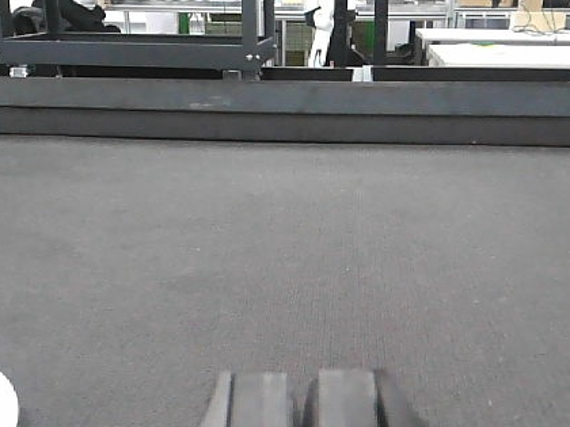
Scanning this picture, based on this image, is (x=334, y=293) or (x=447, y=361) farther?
(x=334, y=293)

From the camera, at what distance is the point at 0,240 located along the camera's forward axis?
602mm

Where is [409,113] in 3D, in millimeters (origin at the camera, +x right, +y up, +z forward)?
(171, 138, 926)

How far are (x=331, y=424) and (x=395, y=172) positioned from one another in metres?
0.74

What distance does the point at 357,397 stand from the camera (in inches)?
4.03

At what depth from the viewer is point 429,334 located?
0.46m

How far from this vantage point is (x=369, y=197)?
73.1 cm

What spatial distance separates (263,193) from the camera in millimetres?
734

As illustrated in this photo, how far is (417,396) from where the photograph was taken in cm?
38.5

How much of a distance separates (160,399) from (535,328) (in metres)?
0.26

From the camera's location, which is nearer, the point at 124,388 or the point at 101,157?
the point at 124,388

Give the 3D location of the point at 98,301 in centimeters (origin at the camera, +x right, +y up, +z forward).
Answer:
(-13.8, -6.6, 50.0)

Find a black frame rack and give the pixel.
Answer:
(129, 12)

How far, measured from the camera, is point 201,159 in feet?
2.77

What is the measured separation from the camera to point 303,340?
17.82 inches

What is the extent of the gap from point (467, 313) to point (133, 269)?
0.876ft

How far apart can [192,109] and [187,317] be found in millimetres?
498

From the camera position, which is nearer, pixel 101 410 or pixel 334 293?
pixel 101 410
